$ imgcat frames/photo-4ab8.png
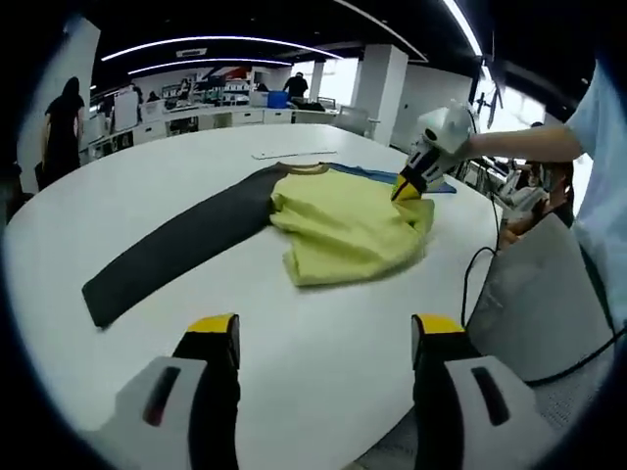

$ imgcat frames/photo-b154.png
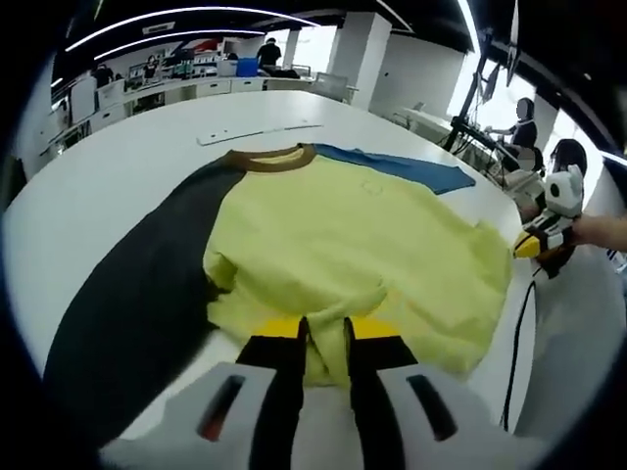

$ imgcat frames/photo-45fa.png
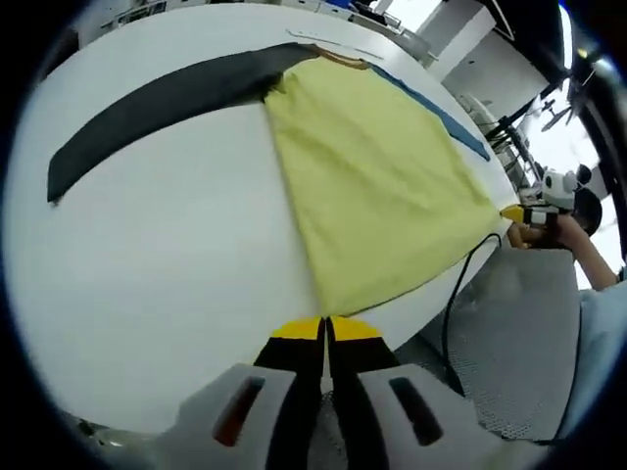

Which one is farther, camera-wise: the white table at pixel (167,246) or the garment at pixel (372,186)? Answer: garment
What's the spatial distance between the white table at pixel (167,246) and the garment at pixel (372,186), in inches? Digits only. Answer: 6.9
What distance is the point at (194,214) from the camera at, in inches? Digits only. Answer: 4.9
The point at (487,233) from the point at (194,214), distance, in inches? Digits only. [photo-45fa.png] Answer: 15.4
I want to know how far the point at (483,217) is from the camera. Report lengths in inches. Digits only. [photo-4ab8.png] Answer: 18.5
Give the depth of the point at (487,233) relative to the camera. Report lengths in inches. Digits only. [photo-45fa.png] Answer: 10.4
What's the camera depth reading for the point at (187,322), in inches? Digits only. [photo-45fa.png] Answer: 3.9
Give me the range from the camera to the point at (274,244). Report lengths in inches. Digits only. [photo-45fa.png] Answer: 5.5
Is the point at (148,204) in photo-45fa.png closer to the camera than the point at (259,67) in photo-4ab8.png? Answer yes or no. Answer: yes
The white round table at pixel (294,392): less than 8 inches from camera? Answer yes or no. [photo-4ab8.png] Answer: yes
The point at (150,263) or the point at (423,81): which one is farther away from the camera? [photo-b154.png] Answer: point at (423,81)
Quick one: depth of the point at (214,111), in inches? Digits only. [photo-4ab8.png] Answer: 76.8
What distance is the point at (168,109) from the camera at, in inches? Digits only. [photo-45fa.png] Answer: 5.5
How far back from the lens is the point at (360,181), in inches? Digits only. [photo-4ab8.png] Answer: 18.5
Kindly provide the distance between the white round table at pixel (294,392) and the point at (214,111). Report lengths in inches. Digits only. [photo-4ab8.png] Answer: 107.9
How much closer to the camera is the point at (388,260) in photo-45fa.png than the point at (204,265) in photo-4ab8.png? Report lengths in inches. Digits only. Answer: 1.7
